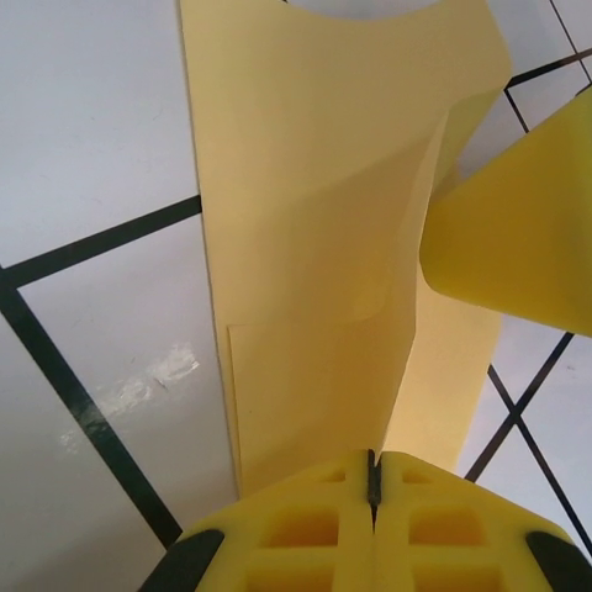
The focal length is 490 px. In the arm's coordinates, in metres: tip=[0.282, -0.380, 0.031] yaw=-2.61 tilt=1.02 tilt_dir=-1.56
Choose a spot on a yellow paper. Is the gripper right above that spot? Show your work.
Yellow paper: at (333, 122)
Where the gripper would land: (314, 477)
Gap right in the picture ≈ 0.000 m
Gap up in the picture ≈ 0.096 m
Picture right, in the arm's axes = (cos(yaw), sin(yaw)) = (cos(-2.61), sin(-2.61)) = (-0.862, -0.507)
Picture up, in the arm's axes = (-sin(yaw), cos(yaw)) = (0.507, -0.862)
Move = gap right × picture right + gap up × picture up = 0.000 × (-0.862, -0.507) + 0.096 × (0.507, -0.862) = (0.049, -0.083) m
New position = tip + move = (0.282, -0.380) + (0.049, -0.083) = (0.331, -0.463) m
Distance to move = √(0.049² + (-0.083)²) = 0.096 m
Lined up (within 0.02 m)? 0.096 ≥ 0.02, so no
